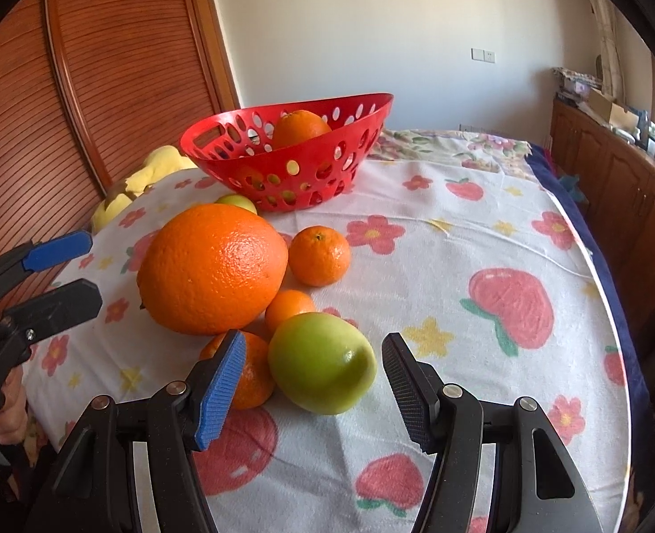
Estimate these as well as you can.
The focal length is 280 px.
Operator: Guess how far the spot near (111, 79) is from the lens. (in inches)
Robot: 21.4 in.
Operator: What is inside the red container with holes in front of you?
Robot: An orange fruit
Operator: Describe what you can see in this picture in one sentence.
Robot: A black gripper with blue pads reaches toward oranges and green fruit on a table with a strawberry-and-flower patterned cloth, with a red perforated basket and bananas behind them.
Operator: Give me the depth of the point at (181, 170). (in inches)
Robot: 18.8 in.
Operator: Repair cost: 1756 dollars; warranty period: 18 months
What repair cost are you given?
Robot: The repair cost is 1756 dollars.
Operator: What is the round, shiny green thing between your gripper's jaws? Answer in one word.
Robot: Apple
